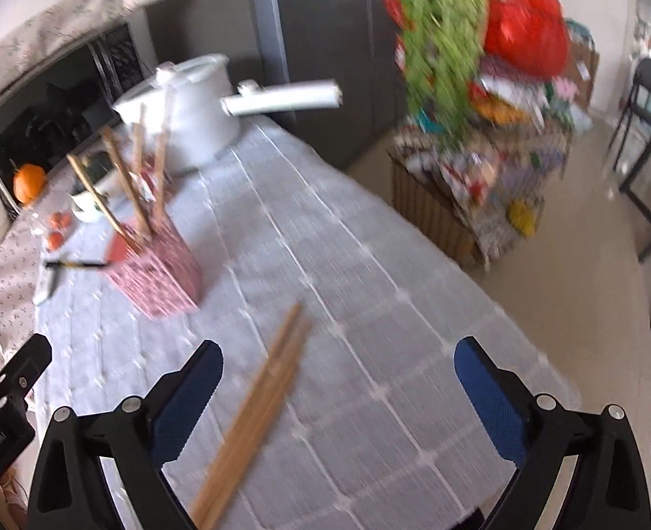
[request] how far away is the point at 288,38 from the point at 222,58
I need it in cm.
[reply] 17.4
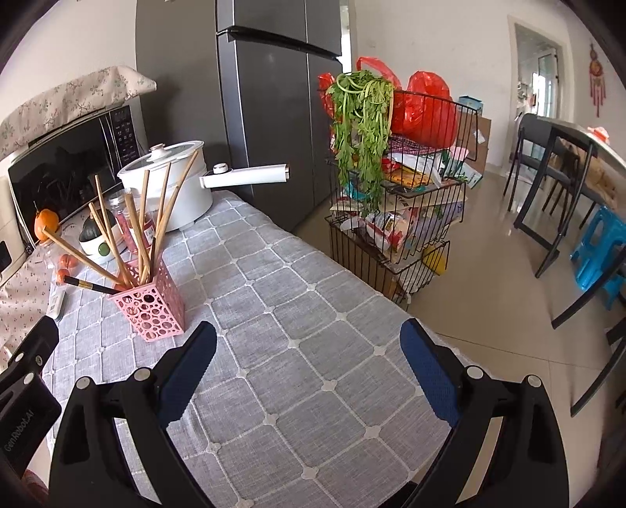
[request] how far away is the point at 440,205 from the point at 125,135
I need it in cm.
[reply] 91.9
